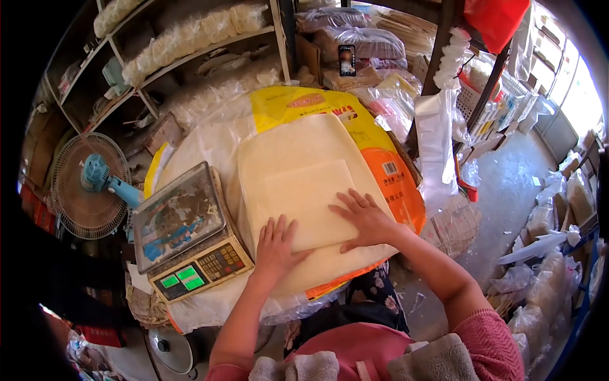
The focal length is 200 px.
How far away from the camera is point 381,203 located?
1.494ft

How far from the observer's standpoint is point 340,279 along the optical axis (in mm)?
451

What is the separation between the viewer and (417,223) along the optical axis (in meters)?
0.504

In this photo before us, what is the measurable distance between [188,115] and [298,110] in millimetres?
558

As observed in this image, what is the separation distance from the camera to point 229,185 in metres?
0.577

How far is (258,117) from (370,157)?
448 millimetres

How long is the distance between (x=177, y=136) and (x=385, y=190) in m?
0.946

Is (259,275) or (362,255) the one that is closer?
(259,275)

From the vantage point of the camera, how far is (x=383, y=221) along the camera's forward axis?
36.8 cm

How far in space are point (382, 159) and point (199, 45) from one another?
817 millimetres

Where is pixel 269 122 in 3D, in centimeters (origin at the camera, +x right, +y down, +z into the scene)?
(-17.1, -26.5, 67.7)

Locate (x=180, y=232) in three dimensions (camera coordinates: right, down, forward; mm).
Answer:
(-351, 100, 413)

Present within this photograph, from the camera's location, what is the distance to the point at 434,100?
1.082ft

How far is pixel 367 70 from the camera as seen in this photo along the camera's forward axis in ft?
2.573

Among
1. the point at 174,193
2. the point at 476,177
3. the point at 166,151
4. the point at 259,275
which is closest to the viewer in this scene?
the point at 259,275

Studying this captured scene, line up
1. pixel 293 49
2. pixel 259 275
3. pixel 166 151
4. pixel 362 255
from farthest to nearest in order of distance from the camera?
pixel 293 49 → pixel 166 151 → pixel 362 255 → pixel 259 275

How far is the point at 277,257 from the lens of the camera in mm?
366

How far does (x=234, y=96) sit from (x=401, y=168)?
777mm

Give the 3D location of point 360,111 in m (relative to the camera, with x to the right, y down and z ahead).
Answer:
(0.167, -0.306, 0.672)

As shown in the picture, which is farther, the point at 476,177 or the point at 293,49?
the point at 476,177

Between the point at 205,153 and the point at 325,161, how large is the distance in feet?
1.537

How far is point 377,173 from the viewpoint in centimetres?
54.3
